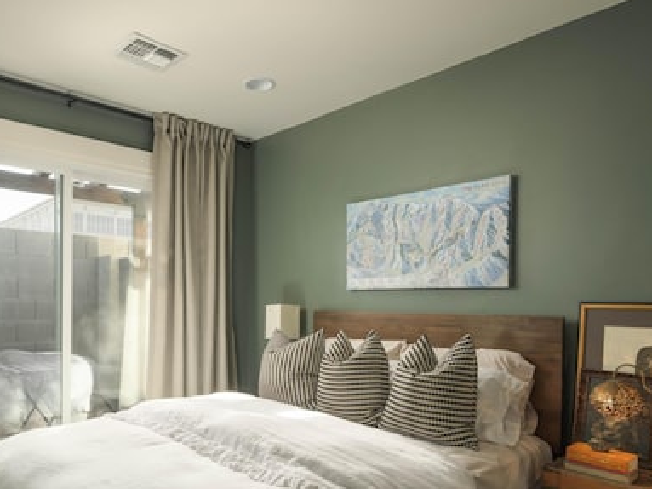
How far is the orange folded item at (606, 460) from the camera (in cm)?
206.1
